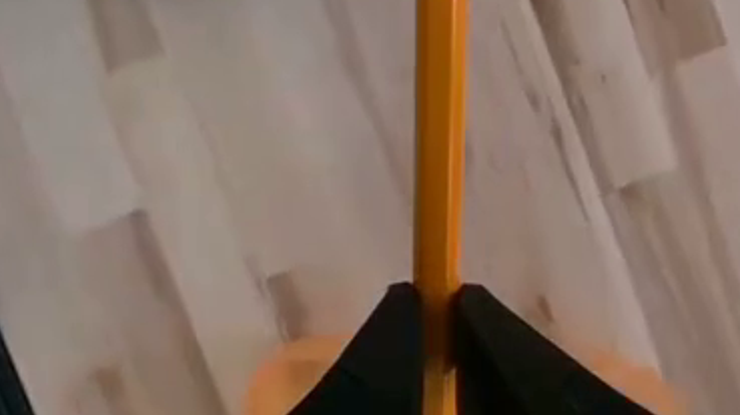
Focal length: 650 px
The segment joining point (522, 313) and the single orange-yellow pencil at (440, 103) has a length of 10.3 in.
Of point (337, 329) and the single orange-yellow pencil at (440, 103), the one in front from the camera's view is the single orange-yellow pencil at (440, 103).
Point (317, 331) lies at a distance from point (337, 329) of about 0.4 in.
The camera is separated from point (522, 313) by 13.3 in.
From where the picture was taken, point (223, 325) is about 13.5 in away.
Looking through the camera, point (317, 331) is about 13.5 in away.
The distance separating point (698, 201) and point (241, 259) is roughly 9.6 in.
The range from the camera to point (241, 259) is 13.4 in.
